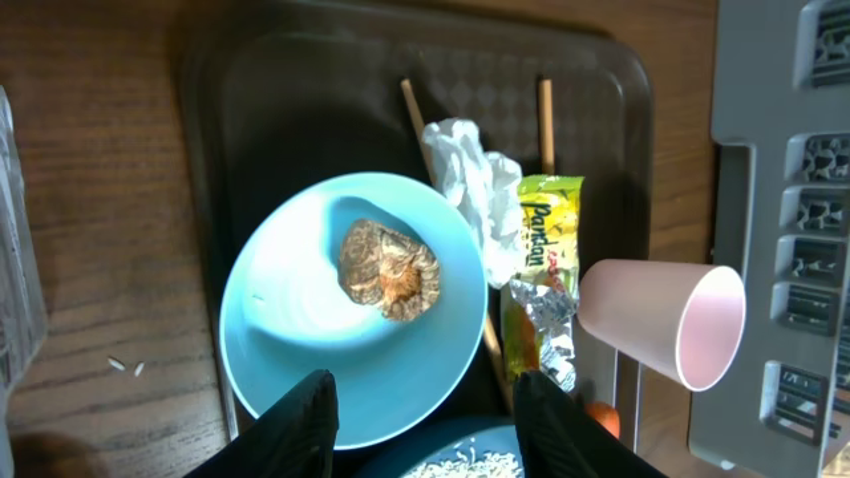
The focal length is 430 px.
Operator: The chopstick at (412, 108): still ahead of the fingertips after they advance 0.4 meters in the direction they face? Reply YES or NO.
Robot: NO
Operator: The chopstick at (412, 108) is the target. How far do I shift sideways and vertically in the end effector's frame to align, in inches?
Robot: left by 0.3 inches; up by 1.4 inches
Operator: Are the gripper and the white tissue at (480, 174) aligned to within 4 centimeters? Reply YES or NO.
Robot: YES
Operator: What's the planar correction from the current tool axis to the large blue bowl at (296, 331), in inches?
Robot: left by 2.5 inches; down by 2.5 inches
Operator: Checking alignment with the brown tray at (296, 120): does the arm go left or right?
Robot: left
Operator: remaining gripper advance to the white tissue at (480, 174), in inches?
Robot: 4.6 inches
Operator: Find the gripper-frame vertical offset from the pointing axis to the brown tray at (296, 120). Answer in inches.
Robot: up by 1.3 inches
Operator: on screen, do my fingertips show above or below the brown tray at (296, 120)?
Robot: below
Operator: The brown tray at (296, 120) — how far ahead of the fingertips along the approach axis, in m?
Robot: 0.137 meters
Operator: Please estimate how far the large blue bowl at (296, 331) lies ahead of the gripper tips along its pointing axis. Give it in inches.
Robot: 4.0 inches
